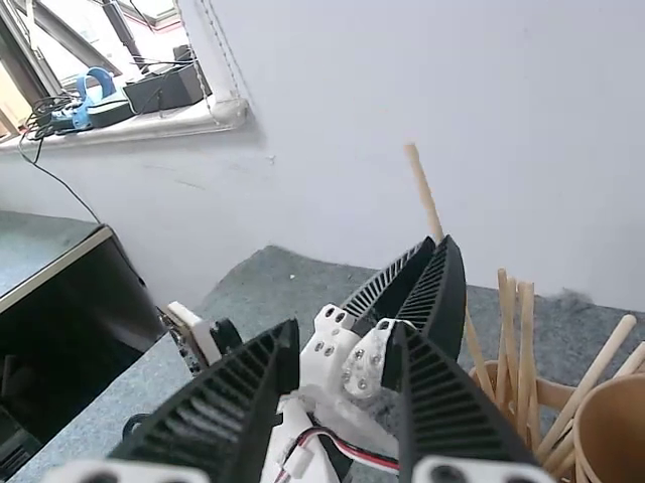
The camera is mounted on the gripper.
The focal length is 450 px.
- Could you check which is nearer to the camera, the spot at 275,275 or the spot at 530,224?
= spot at 530,224
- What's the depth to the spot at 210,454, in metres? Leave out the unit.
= 0.081
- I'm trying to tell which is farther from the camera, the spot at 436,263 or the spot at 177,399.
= spot at 436,263
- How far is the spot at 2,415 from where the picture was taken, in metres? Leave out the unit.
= 1.536
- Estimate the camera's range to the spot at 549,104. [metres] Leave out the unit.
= 0.391
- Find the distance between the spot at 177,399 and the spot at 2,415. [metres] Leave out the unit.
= 1.893
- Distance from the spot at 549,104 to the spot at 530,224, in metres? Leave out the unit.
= 0.132
